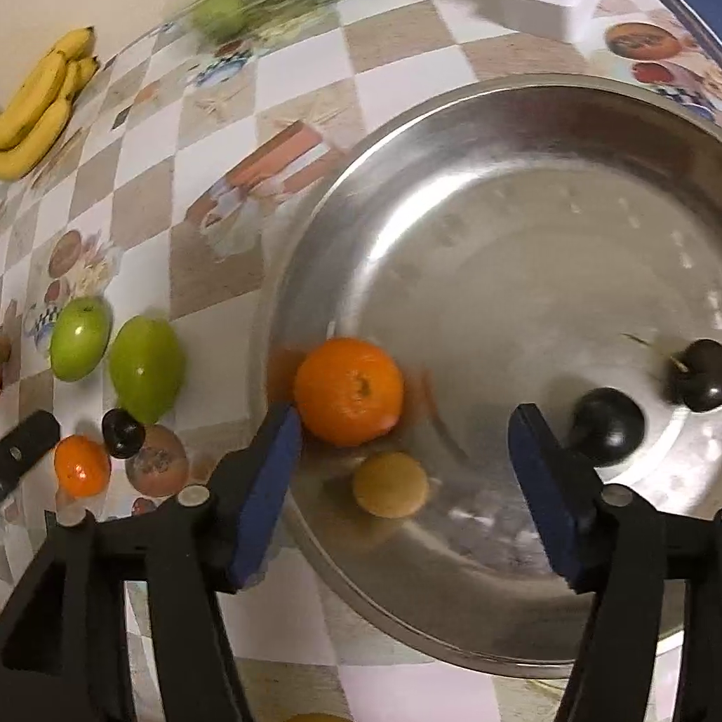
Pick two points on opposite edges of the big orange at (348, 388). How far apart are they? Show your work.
Actual span ≈ 4.0 cm
Opposite edges: (327, 339), (370, 441)
Apparent span = √((370 − 327)² + (441 − 339)²) = 111 px
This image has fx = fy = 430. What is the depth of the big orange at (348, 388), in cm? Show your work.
Depth = focal length × actual span / apparent span = 430 × 4.0 / 111 = 15.5 cm
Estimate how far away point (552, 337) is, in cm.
16.5
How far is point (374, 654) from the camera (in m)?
0.139
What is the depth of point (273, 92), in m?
0.252
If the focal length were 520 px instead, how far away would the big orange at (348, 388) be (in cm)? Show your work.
Depth = focal length × actual span / apparent span = 520 × 4.0 / 111 = 18.7 cm
